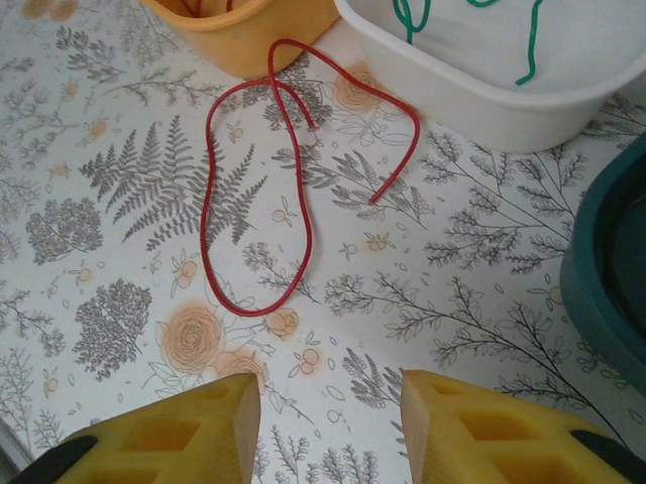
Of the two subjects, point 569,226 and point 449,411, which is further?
point 569,226

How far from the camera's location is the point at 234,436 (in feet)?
0.236

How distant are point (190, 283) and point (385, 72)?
0.172 metres

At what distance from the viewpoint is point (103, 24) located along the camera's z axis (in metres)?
0.350

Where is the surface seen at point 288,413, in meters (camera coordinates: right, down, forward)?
(-0.020, 0.091, 0.208)

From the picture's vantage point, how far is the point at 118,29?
343mm

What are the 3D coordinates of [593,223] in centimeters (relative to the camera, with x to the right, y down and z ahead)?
(9.4, -0.6, 13.8)

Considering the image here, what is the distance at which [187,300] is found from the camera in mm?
243

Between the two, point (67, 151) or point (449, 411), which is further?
point (67, 151)

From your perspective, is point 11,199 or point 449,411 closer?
point 449,411

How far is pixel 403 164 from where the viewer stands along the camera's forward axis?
9.16 inches

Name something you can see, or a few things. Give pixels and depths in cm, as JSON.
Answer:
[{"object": "counter", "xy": [121, 303], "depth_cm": 25.5}]

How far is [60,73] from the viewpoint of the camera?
34.4cm

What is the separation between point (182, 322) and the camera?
0.240 meters

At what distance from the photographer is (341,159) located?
0.247 meters

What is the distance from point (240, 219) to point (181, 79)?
137mm

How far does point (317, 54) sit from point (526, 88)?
0.137 metres

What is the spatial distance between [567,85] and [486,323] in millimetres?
145
